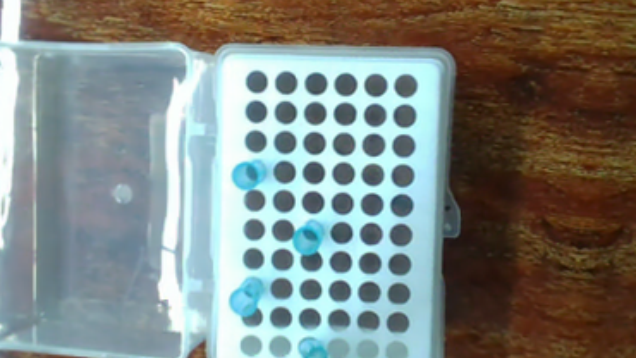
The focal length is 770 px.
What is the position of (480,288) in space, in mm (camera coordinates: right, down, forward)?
(69, 46, 328)

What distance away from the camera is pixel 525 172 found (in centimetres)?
32.3

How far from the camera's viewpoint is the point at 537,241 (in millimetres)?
325

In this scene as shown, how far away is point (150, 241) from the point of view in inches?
13.25

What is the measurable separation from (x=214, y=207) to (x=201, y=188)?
44 millimetres

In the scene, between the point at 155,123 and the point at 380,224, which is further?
the point at 155,123

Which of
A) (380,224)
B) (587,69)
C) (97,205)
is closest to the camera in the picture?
(380,224)

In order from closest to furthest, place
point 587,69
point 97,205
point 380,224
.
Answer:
point 380,224 → point 587,69 → point 97,205

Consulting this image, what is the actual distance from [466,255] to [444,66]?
3.79 inches

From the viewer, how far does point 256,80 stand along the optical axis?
0.271 meters

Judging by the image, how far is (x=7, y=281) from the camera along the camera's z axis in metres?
0.344

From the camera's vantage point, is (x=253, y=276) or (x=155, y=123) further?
(x=155, y=123)

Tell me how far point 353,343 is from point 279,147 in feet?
0.243

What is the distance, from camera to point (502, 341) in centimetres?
32.9

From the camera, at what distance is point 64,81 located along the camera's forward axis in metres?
0.334

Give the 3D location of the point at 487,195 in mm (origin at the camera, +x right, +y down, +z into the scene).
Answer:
(71, 7, 325)

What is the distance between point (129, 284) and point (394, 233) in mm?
131

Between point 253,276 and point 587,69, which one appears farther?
point 587,69

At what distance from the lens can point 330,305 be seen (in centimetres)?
27.5

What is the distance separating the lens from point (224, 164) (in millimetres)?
274

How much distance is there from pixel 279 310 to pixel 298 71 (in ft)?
0.278

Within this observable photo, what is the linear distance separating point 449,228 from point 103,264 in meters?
0.150

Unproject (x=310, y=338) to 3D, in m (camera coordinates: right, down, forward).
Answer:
(-0.003, 0.056, 0.276)
